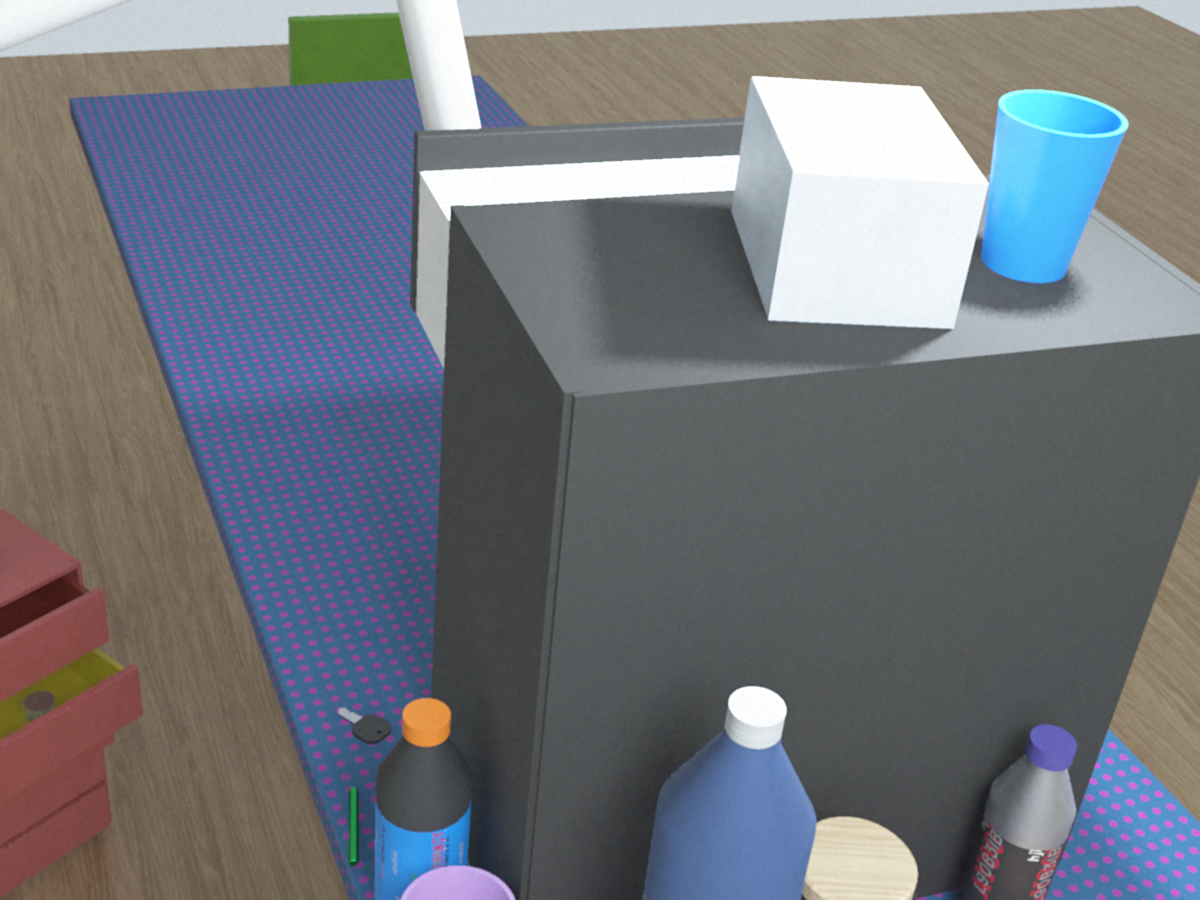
Q: Note to self: check how much farther the point at (157, 62) is from the camera than the point at (471, 846). In mm, please. Roughly is fine. Use a full sentence.
A: Depth-wise, the point at (157, 62) exceeds the point at (471, 846) by 3889 mm.
Q: Note to self: check how much farther the key at (367, 726) is from the camera than the point at (613, 899). In mm, please. Roughly is fine. Use a full sentence.
A: Depth-wise, the key at (367, 726) exceeds the point at (613, 899) by 208 mm.
Q: Note to self: check how much farther the point at (181, 434) is from the camera than the bottle at (1024, 823). In mm, please. Roughly is fine. Use a full sentence.
A: Depth-wise, the point at (181, 434) exceeds the bottle at (1024, 823) by 2162 mm.
